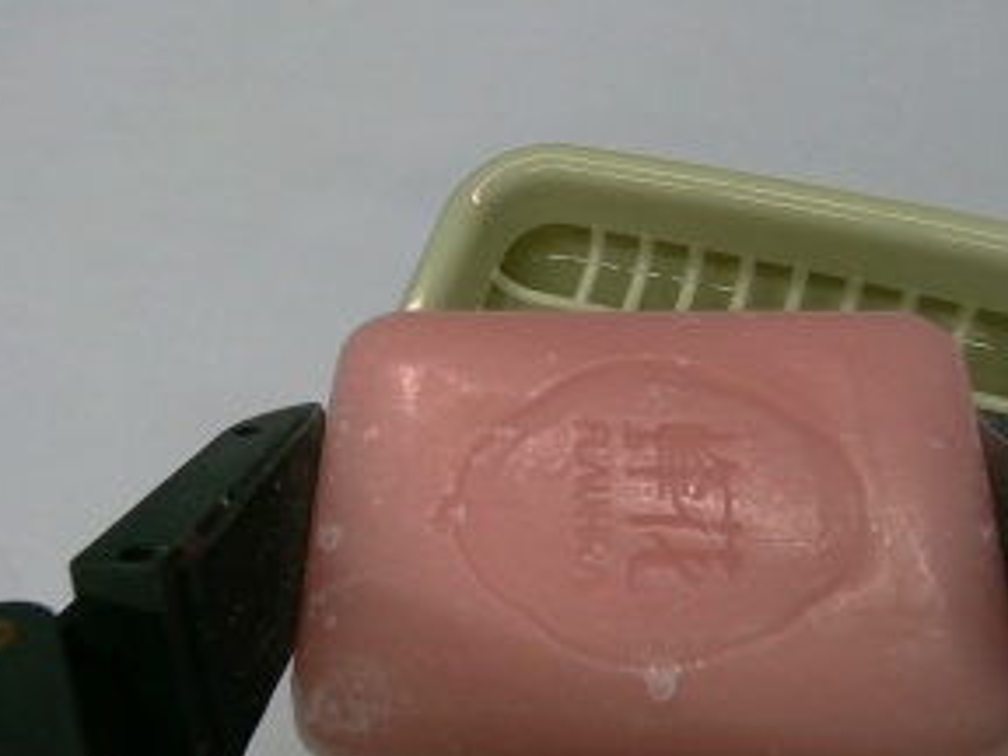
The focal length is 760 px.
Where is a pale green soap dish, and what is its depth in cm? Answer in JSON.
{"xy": [582, 229], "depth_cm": 15.0}
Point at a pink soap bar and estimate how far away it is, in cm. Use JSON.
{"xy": [652, 568], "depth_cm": 7.9}
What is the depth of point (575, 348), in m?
0.088
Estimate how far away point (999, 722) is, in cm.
7.6
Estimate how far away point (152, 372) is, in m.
0.176
